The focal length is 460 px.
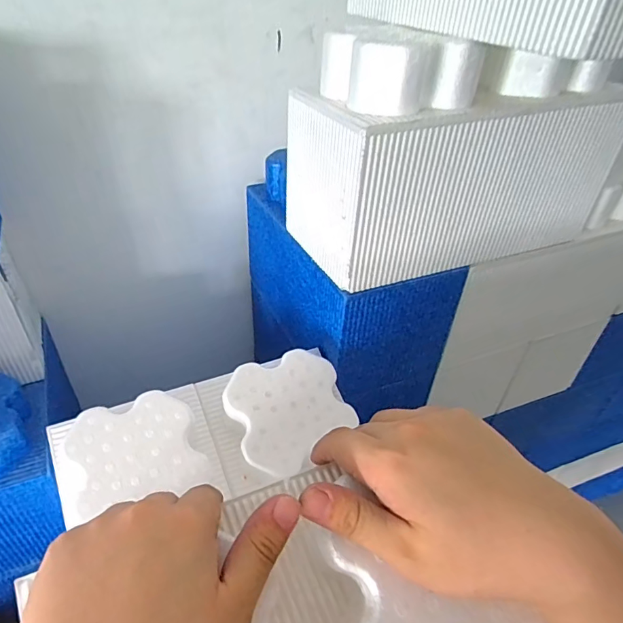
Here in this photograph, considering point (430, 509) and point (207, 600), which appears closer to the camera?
point (207, 600)

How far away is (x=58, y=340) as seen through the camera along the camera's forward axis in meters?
0.687

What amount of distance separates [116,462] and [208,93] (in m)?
0.473

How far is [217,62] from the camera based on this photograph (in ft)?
1.953

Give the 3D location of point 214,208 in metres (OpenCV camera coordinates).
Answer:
(-0.147, -0.150, 0.687)

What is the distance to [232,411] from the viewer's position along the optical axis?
42.9 centimetres

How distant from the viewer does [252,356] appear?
0.835 m

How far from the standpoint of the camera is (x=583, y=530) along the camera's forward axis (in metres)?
0.217

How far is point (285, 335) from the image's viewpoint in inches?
26.04

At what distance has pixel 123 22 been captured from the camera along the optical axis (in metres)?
0.527

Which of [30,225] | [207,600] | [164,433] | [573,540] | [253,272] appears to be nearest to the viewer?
[207,600]

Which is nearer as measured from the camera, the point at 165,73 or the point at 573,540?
the point at 573,540

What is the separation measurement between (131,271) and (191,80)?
0.272 meters

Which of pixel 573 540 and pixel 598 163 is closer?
pixel 573 540

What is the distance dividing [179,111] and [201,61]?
62 millimetres

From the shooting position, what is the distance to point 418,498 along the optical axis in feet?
0.719

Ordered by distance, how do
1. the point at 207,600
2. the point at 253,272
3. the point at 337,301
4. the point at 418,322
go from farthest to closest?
the point at 253,272
the point at 418,322
the point at 337,301
the point at 207,600

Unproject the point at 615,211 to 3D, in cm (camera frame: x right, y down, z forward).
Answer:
(36.1, -11.5, 60.1)

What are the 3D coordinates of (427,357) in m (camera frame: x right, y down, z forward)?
(0.143, 0.060, 0.583)

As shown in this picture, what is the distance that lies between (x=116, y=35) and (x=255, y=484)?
0.515m

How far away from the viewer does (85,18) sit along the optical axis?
510 mm

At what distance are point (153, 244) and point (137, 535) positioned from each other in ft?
1.801
